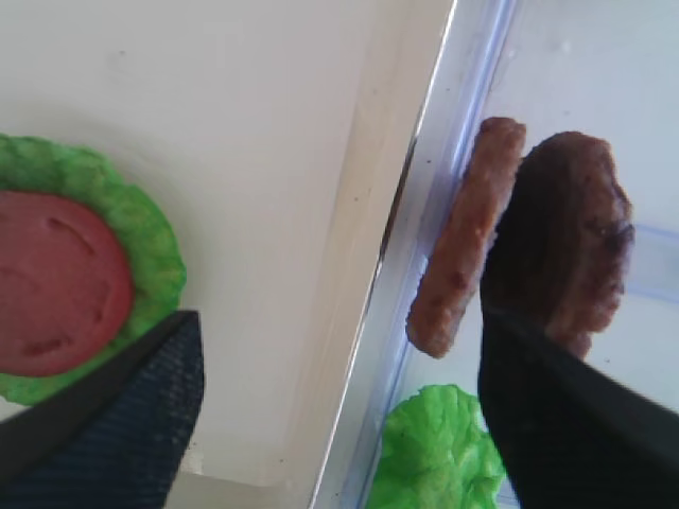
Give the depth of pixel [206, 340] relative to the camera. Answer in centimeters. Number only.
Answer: 25.4
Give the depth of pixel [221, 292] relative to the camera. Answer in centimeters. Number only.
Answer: 24.9
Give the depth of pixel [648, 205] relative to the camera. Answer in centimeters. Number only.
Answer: 24.3
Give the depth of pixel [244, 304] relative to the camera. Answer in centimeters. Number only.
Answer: 25.1
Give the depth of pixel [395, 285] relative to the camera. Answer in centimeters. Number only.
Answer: 25.2
